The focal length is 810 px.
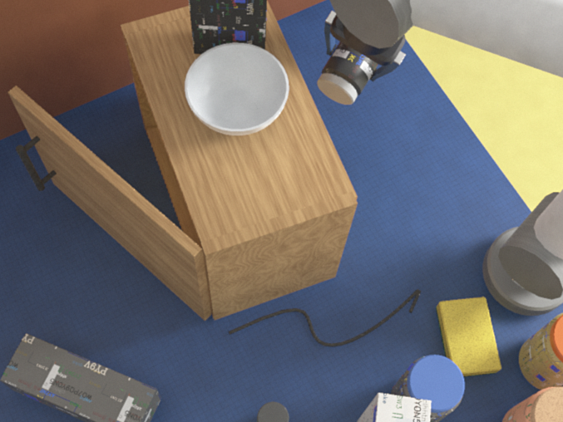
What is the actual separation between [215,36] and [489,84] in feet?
5.06

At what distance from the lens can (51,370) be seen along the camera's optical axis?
1.12m

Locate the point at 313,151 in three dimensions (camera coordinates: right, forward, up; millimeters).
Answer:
(40, 1036, 76)

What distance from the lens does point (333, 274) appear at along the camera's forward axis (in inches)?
49.08

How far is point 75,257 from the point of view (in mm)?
1261

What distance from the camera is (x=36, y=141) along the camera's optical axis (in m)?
1.12

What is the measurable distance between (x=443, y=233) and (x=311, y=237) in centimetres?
32.8

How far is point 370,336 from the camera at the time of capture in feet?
4.03

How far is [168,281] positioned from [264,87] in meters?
0.34

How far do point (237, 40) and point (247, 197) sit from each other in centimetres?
21.0

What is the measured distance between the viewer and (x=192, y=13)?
3.306 ft

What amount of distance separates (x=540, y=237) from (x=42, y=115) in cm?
67.9

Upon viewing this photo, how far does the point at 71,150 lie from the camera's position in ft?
3.39

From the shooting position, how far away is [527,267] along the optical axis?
1.14 meters

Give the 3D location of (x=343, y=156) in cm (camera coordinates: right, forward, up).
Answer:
(10.2, 134.9, 9.0)

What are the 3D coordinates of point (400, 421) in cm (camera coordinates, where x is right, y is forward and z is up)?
(14.2, 97.4, -25.2)

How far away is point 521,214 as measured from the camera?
51.93 inches
